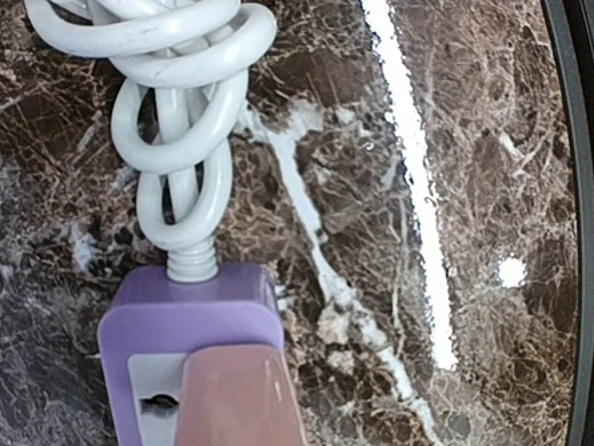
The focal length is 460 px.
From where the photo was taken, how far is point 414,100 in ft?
0.439

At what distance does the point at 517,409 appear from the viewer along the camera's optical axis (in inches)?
6.48

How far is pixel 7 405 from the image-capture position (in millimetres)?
143

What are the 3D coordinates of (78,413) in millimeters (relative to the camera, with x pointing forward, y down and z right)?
(146, 71, -80)

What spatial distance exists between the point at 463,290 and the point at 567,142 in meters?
0.065

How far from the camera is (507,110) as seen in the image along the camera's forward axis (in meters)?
0.137

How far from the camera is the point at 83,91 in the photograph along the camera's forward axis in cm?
12.3

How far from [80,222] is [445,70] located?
0.123 meters

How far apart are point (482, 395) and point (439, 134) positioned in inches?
3.96

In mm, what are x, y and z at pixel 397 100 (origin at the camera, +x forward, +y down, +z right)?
(133, -37, 31)

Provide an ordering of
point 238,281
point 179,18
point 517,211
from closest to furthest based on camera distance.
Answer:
point 179,18
point 238,281
point 517,211

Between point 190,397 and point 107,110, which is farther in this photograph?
point 107,110

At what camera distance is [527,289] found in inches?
5.99

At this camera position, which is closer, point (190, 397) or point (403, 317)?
point (190, 397)

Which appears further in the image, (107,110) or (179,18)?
(107,110)

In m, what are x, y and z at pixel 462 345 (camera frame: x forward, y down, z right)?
(0.154, 0.043, 0.060)

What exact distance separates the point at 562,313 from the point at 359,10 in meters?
0.132

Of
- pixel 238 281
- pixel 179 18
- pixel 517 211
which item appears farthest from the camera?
pixel 517 211

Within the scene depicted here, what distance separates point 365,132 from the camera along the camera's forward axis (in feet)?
0.442

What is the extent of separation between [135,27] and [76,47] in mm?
16

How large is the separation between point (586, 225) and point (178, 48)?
151 mm

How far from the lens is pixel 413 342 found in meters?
0.152

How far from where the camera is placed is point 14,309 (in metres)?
0.135
